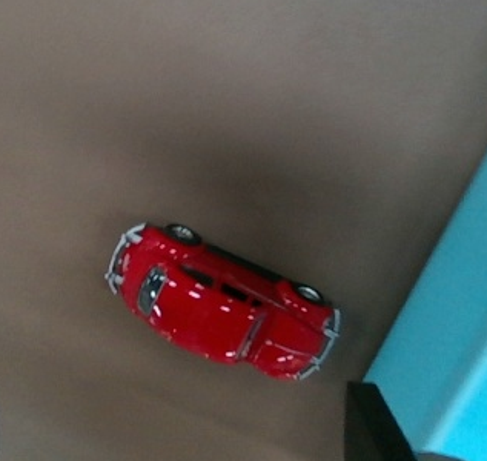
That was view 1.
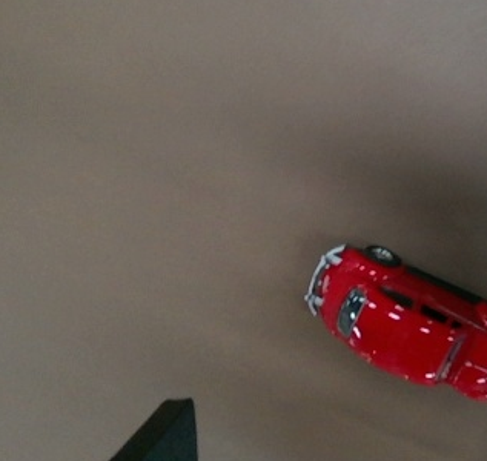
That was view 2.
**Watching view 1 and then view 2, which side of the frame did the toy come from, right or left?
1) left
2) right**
1) left

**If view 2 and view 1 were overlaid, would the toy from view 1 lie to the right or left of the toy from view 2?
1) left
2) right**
1) left

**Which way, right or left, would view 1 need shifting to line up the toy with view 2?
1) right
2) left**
1) right

